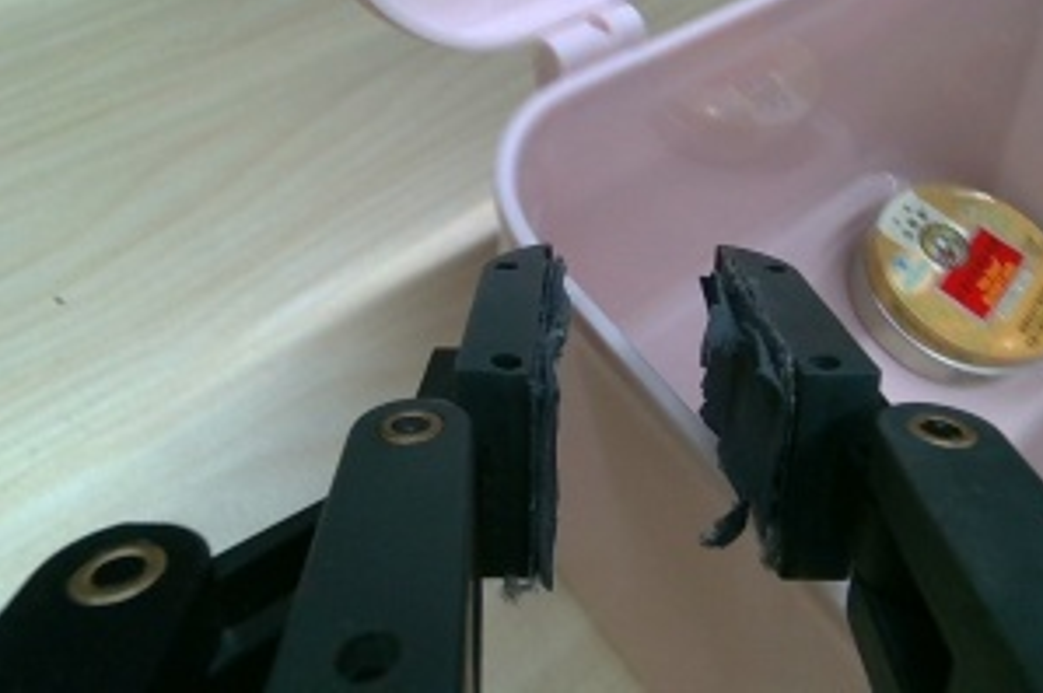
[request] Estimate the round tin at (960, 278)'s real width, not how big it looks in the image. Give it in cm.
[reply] About 6.6 centimetres
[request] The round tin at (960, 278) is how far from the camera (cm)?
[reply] About 24.8 centimetres
